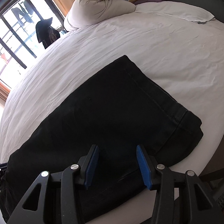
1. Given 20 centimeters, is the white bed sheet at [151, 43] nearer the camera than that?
nope
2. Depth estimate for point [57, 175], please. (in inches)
2.5 inches
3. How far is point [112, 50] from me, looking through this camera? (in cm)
27.6 centimeters
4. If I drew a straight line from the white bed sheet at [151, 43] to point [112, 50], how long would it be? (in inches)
4.6 inches
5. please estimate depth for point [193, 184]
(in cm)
4.4 centimeters
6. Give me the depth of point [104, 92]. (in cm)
16.7 centimeters
